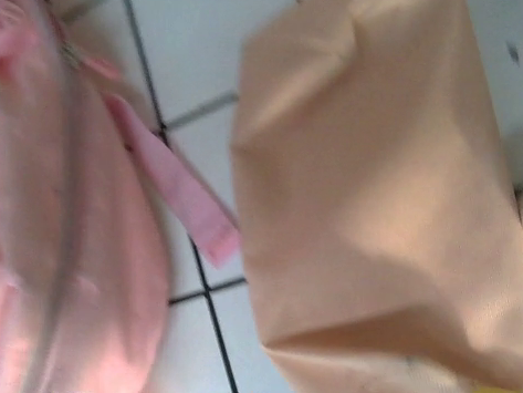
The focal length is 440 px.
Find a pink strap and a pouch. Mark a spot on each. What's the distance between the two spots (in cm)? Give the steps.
Pink strap: pixel (177, 188), depth ≈ 25.4 cm
Pouch: pixel (382, 205), depth ≈ 18.5 cm
Gap in the image plane ≈ 10.3 cm
Depth gap = 25.4 - 18.5 = 6.9 cm
Straight-line distance = √(gap in the image plane² + depth gap²) = √(10.3² + 6.9²) = 12.4 cm
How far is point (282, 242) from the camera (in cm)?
19.9
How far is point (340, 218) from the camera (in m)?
0.19
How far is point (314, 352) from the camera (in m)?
0.19
